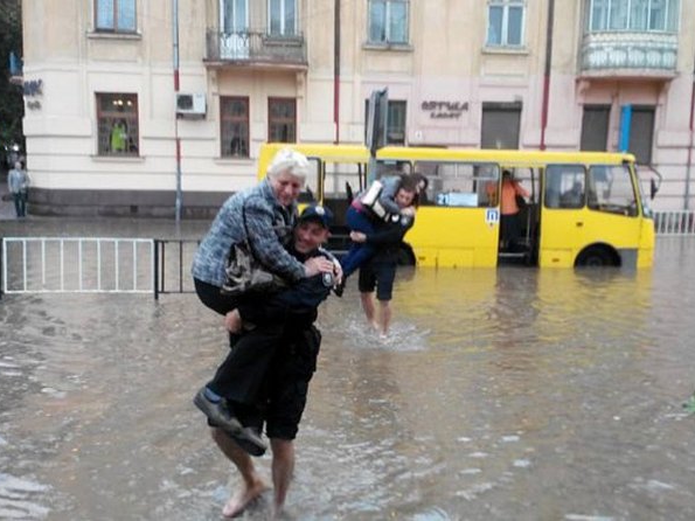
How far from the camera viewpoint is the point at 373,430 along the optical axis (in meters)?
5.83

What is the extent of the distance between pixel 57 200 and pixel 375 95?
1758cm

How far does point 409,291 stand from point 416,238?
268 cm

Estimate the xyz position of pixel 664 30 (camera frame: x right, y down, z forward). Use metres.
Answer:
(9.21, -6.68, 23.73)

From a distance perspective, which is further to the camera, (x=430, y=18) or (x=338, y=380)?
(x=430, y=18)

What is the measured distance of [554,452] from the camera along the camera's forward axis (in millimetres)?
5419

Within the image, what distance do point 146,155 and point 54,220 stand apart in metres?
3.20

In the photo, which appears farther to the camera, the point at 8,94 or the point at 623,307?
the point at 8,94

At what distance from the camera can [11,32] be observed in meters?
36.0

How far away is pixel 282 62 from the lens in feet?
75.9

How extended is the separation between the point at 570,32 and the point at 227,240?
22.4 m

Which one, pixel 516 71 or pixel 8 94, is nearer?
pixel 516 71

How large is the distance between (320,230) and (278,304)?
0.45m

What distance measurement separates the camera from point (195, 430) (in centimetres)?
576

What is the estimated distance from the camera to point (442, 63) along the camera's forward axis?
949 inches

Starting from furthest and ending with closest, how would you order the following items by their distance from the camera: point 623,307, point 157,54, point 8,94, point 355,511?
point 8,94 → point 157,54 → point 623,307 → point 355,511

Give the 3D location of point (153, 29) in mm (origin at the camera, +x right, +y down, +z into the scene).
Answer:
(-5595, -6656, 23402)

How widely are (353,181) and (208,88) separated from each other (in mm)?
9984

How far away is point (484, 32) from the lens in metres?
24.1

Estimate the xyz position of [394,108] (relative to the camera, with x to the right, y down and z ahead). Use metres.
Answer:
(1.40, -4.58, 24.44)

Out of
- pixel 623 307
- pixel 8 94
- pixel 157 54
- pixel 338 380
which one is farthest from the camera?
pixel 8 94

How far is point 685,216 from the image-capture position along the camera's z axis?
75.1 feet

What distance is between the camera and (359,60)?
24004 mm
